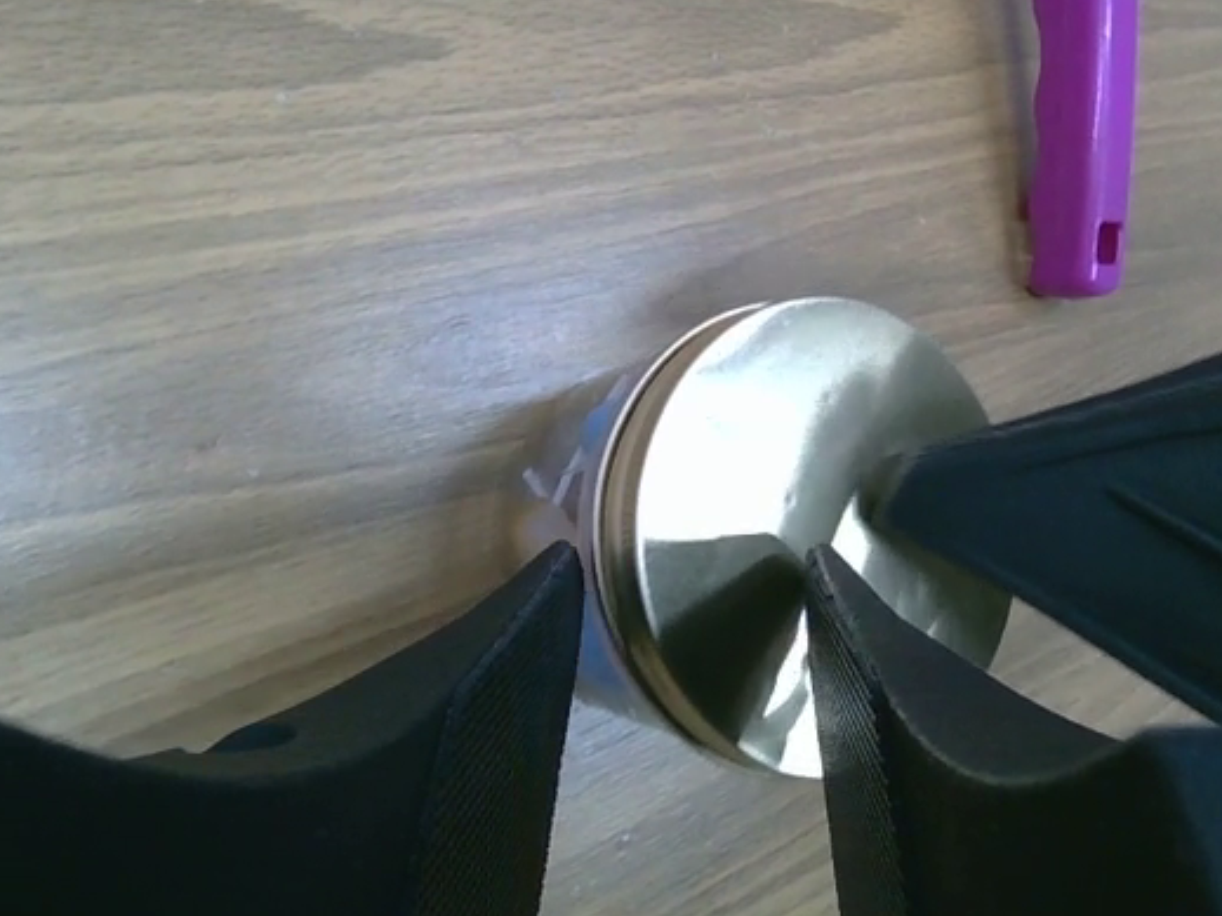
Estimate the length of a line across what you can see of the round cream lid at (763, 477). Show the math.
Real size ≈ 6.5 cm
Edge pixels: (724, 313), (814, 693)
Size in the image = sqrt((814 - 724)^2 + (693 - 313)^2) = 391 px
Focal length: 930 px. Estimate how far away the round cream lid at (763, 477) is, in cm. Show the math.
Depth = focal length * real size / size in the image = 930 * 6.5 / 391 = 15.5 cm
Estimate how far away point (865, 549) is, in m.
0.158
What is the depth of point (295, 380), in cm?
17.6
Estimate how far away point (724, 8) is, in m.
0.233
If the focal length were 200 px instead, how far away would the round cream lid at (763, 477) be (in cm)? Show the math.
Depth = focal length * real size / size in the image = 200 * 6.5 / 391 = 3.3 cm
